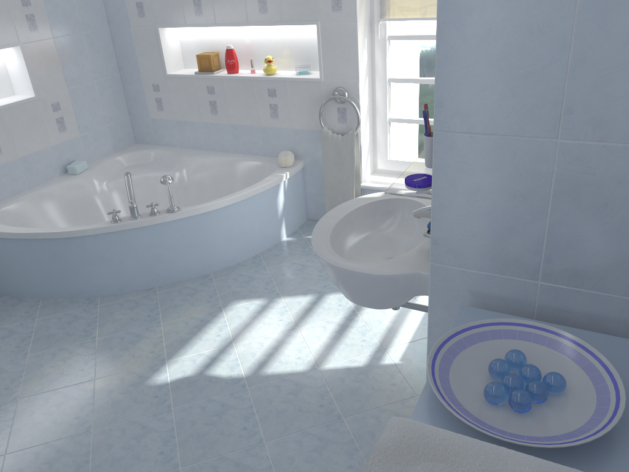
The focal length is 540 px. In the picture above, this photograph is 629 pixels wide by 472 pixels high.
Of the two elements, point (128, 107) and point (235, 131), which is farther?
point (128, 107)

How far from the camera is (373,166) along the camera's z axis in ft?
12.3

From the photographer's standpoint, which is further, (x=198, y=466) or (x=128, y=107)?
(x=128, y=107)

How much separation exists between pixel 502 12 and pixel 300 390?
1.81 m

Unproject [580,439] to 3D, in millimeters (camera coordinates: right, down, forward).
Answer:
(431, 329, 883)

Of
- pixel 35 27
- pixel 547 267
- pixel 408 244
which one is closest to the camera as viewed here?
pixel 547 267

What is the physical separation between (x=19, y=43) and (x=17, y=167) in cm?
77

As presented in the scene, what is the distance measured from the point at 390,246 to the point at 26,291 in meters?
2.35

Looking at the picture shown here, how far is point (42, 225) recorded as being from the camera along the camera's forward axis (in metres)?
3.59

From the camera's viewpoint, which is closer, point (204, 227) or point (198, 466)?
point (198, 466)

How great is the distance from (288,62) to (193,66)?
82cm

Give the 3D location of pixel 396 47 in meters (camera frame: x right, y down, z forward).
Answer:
(0.50, -1.16, 3.33)

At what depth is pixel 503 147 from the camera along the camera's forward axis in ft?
3.74

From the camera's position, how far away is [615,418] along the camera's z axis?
910 mm

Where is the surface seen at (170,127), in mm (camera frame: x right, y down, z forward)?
(-1105, -832, 4179)

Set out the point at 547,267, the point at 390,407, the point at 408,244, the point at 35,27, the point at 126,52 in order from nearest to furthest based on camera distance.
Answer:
the point at 547,267
the point at 408,244
the point at 390,407
the point at 35,27
the point at 126,52

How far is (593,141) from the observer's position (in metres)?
1.06

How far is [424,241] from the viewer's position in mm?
1783

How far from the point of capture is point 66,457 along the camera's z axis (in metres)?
2.16

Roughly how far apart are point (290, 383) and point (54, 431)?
101 centimetres

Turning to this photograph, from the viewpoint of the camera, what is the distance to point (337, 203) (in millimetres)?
3703

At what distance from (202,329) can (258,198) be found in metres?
0.94

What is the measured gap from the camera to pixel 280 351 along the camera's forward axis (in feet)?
8.69
